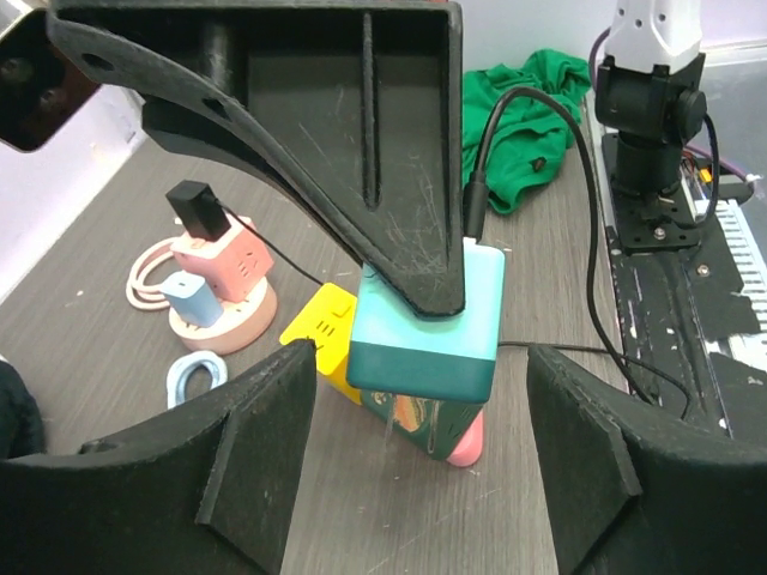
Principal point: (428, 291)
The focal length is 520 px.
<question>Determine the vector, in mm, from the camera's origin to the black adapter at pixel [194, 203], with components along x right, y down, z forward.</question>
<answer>(-202, -76, 445)</answer>
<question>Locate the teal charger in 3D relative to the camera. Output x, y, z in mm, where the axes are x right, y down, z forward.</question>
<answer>(-3, 17, 139)</answer>
